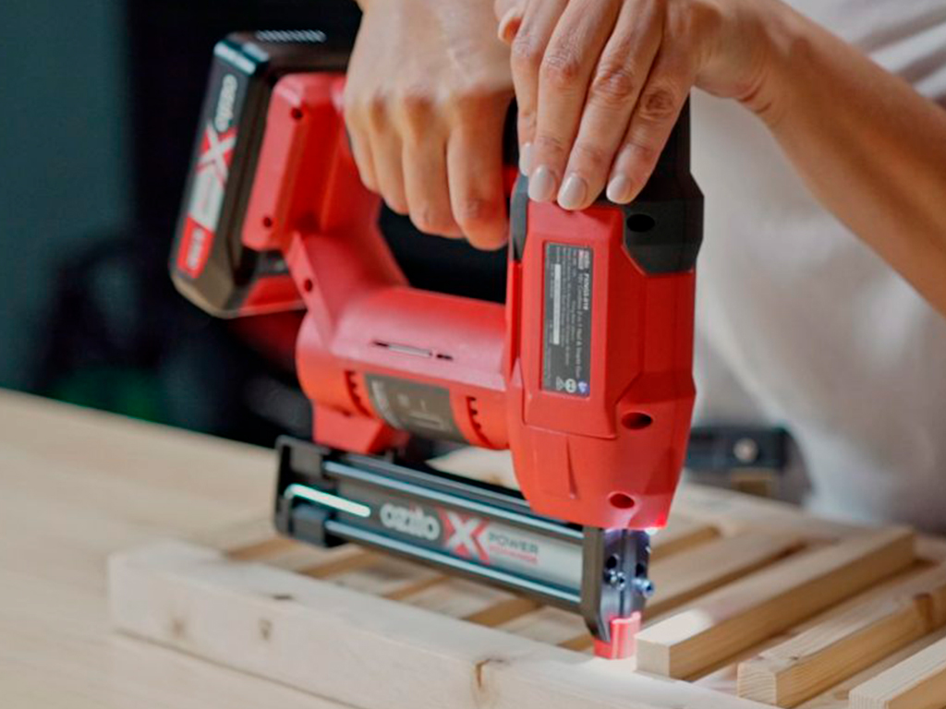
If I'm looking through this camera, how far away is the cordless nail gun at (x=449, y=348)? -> 1192 mm
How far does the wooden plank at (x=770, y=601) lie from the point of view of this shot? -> 1172 mm
